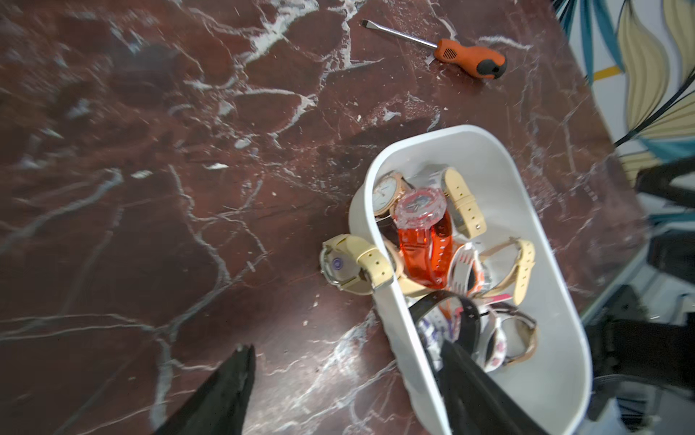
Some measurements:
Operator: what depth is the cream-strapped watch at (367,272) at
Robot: ~14.6 centimetres
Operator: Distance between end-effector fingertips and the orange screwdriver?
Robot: ~35.7 centimetres
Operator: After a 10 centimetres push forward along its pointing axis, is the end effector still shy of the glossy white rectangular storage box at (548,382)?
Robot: No
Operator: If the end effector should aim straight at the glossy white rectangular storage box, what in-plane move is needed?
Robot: Right by 18.9 centimetres / down by 14.4 centimetres
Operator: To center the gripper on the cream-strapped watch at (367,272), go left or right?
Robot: Right
